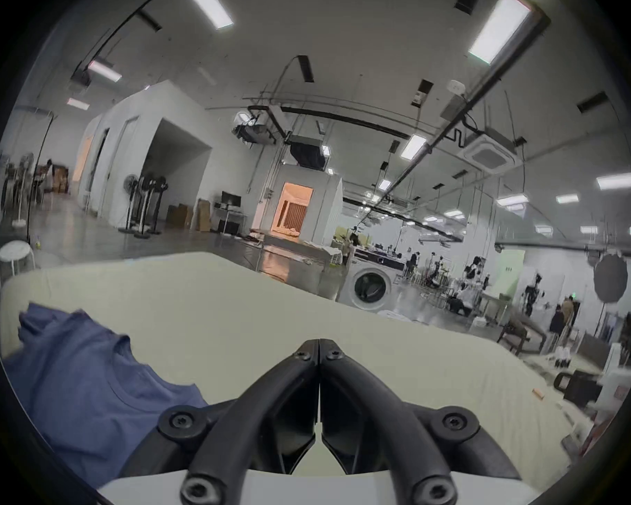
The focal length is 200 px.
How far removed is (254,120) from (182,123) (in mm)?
2691

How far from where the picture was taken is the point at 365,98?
15.340 ft

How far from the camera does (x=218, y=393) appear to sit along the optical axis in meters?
0.262

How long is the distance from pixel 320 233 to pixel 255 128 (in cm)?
428.4

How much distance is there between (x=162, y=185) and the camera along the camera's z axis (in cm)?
302.6

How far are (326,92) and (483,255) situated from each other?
25.655 ft

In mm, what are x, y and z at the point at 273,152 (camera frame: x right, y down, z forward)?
(-1526, -3585, 6362)

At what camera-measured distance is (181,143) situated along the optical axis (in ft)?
13.916

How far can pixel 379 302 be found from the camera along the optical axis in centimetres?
207.9

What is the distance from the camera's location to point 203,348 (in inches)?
14.19

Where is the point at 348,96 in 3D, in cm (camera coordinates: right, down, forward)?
(99.7, -487.5, 480.7)

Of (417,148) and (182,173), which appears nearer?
(417,148)

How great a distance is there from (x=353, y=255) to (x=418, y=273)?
6935mm

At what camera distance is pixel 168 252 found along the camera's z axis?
248.8 cm

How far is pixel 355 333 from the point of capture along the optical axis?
2.240ft

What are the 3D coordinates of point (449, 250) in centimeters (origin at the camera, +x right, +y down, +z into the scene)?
(588.0, -12.0, 736.1)

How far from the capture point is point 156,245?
2.588 meters

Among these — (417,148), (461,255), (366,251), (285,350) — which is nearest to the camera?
(285,350)

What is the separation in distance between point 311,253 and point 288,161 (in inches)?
253.69

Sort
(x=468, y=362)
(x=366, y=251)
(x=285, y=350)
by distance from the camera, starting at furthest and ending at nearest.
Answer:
(x=366, y=251) → (x=468, y=362) → (x=285, y=350)

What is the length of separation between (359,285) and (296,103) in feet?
22.350

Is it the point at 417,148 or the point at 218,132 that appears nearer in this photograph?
the point at 417,148
